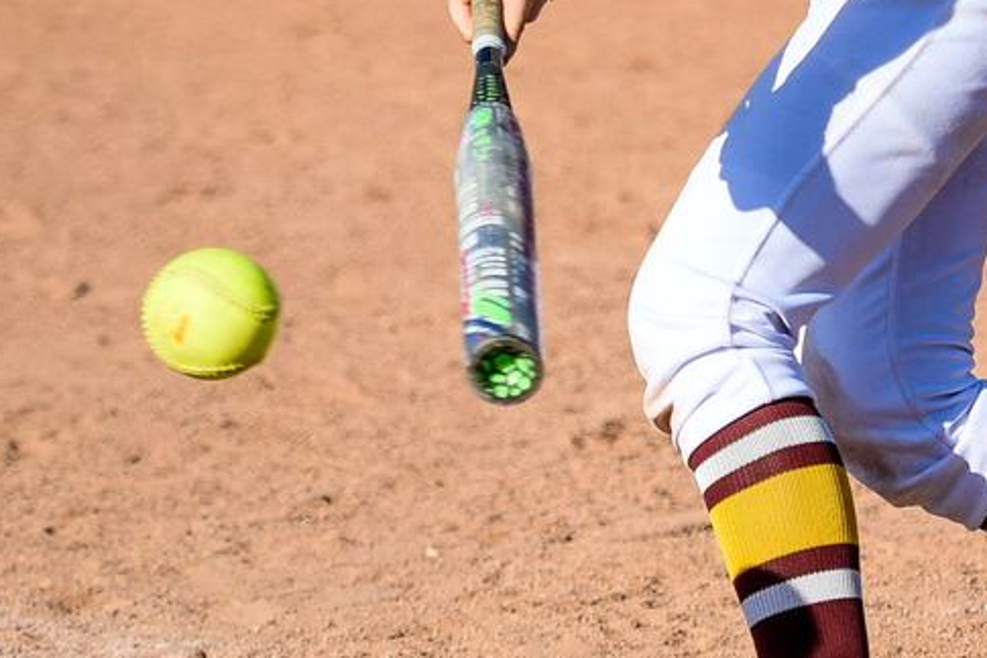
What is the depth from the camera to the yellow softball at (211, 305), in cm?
750.8
